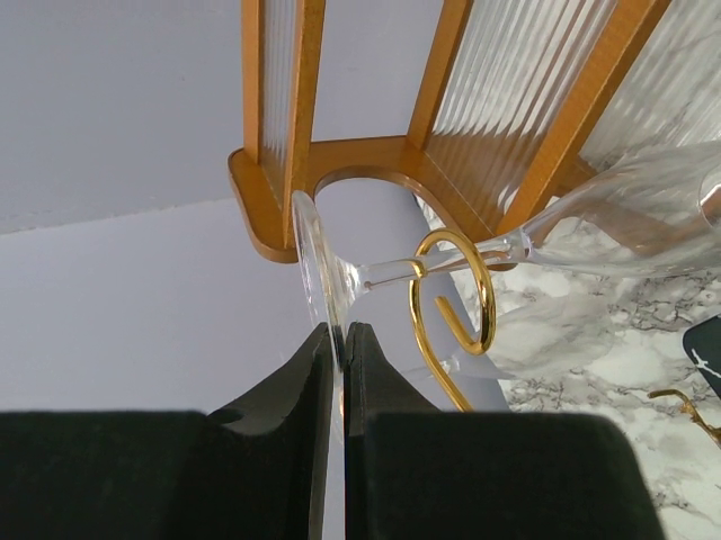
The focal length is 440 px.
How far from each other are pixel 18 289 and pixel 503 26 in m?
0.572

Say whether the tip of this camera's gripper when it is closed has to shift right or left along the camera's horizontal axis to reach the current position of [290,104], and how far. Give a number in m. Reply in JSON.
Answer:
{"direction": "left", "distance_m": 0.028}

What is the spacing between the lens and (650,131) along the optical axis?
13.51 inches

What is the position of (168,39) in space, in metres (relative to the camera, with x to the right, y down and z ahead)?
(-0.181, -0.217, 0.402)

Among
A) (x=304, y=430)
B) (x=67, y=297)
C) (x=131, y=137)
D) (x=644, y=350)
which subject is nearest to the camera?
(x=304, y=430)

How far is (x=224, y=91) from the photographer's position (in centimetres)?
47.6

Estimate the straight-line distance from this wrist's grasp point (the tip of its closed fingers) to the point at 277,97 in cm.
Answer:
15.8

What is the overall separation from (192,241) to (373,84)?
1.029ft

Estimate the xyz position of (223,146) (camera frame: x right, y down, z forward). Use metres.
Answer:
(-0.176, -0.162, 0.550)

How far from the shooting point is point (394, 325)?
65.7 cm

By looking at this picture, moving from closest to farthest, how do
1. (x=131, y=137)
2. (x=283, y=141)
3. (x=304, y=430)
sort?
(x=304, y=430), (x=283, y=141), (x=131, y=137)

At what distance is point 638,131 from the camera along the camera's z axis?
0.351 metres

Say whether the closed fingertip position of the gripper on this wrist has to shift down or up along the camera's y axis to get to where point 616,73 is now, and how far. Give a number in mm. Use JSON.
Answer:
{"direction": "up", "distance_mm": 112}

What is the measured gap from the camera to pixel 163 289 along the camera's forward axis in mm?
557

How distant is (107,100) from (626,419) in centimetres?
59.2

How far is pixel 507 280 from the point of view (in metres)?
0.528

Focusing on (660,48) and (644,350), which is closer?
(660,48)

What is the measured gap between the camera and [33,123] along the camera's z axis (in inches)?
16.82

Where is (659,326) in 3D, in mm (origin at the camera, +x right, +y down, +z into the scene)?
(248, 43, 367)

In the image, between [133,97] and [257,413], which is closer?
[257,413]

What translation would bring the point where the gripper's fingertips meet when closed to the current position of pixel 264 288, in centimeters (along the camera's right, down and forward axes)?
(-12.8, -0.2, 44.5)

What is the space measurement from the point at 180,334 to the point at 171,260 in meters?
0.103

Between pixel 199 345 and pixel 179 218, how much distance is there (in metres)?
0.185

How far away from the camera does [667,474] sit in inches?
15.22

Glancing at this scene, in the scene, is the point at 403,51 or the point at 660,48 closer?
the point at 660,48

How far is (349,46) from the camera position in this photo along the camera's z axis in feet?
1.577

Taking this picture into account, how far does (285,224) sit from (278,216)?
0.023 m
